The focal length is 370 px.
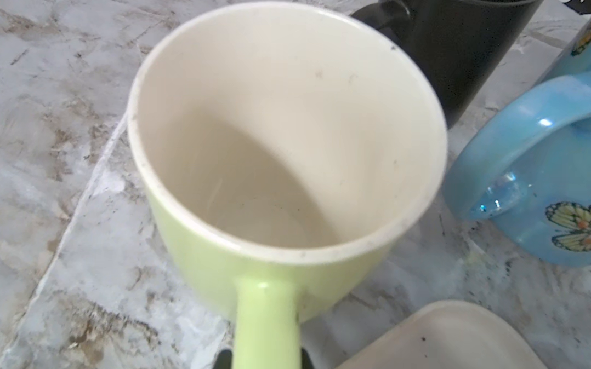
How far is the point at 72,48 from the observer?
0.262 meters

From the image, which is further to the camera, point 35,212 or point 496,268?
point 496,268

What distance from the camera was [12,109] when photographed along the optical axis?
9.03 inches

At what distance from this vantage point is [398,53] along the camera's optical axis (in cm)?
10.9

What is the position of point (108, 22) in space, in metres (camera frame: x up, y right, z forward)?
(0.124, -0.154, 0.281)

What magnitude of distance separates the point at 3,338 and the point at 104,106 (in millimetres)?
139

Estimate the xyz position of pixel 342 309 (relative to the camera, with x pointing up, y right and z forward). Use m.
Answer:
(-0.059, 0.023, 0.198)

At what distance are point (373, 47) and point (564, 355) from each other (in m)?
0.186

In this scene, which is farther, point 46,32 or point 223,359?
point 46,32

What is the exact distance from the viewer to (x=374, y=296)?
0.204 metres

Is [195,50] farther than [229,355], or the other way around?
[195,50]

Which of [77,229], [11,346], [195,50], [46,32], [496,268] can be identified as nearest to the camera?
[195,50]

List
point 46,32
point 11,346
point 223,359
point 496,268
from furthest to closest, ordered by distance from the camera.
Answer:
point 46,32 > point 496,268 > point 11,346 > point 223,359

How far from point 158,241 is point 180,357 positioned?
5.8cm

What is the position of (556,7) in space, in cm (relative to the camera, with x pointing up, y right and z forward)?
(15.7, 24.3, 36.2)

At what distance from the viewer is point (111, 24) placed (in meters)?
0.279

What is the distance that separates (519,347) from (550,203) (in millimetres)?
66

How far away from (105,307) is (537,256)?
0.233 metres

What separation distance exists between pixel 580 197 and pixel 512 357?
77 millimetres

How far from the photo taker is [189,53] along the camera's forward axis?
0.350 feet

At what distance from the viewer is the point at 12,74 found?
0.244m

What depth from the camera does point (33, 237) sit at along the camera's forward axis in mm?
192

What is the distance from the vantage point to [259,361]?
70 mm
